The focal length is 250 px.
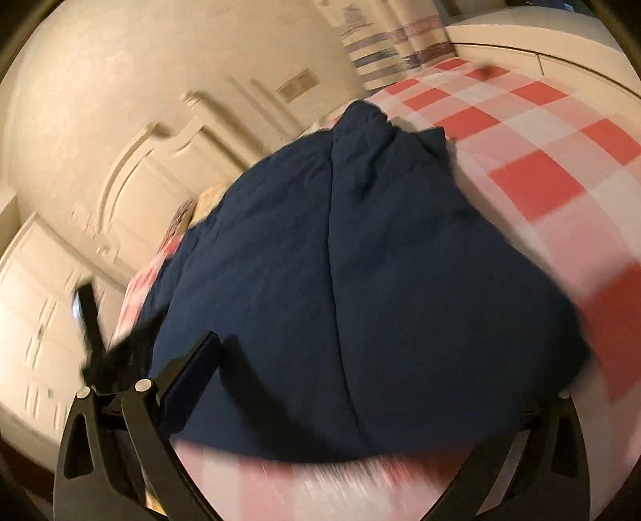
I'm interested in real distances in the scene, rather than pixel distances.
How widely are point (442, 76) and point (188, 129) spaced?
1118 millimetres

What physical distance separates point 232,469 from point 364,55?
964mm

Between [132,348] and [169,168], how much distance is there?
1.236 meters

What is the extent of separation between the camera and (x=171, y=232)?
99.4 centimetres

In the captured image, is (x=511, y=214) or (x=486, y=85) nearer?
(x=511, y=214)

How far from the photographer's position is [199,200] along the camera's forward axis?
1.127m

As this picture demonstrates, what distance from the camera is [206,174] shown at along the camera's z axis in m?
1.129

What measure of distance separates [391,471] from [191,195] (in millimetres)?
1453

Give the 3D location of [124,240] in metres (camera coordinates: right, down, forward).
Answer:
(-1.450, -0.184, 1.379)

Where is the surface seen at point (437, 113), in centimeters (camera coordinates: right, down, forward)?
(13.4, -17.6, 22.4)

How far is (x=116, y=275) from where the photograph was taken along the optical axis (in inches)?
67.40

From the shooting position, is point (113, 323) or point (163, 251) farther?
point (113, 323)

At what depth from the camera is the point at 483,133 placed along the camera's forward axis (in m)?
0.165

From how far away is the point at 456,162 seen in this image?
6.70 inches

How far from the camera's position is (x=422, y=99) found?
264 mm

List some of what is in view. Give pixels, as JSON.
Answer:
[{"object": "jacket", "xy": [341, 257]}]

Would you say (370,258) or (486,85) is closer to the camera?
(370,258)

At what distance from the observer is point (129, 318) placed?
470 mm
